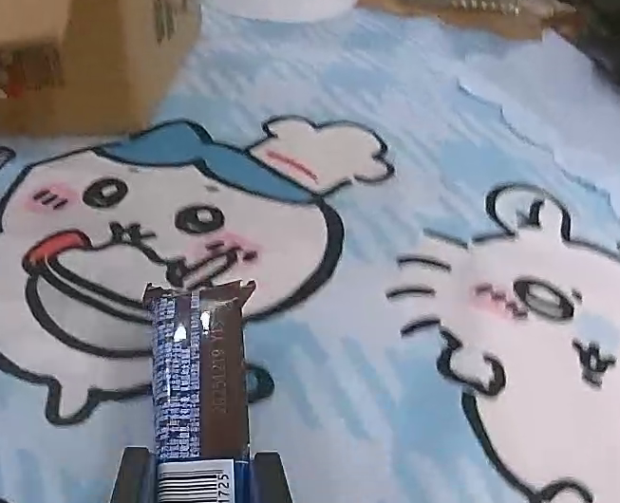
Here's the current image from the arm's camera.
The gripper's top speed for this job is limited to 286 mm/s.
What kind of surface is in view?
A light-blue and white cartoon-print cloth
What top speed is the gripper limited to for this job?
The gripper is limited to a top speed of 286 mm/s.
Estimate the camera's range to the slim dark-blue foil-wrapped snack bar near (195, 425). No need to be exact.
That's 12 centimetres.
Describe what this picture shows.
A gripper's dark jaws are at a blue and brown wrapped bar above a cloth printed with cartoon characters, with a cardboard box behind.
What distance is the spot at (445, 84) from the camera at? No need to be exact.
The camera is 33 centimetres from the spot at (445, 84).
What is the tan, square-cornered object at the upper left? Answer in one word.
Box
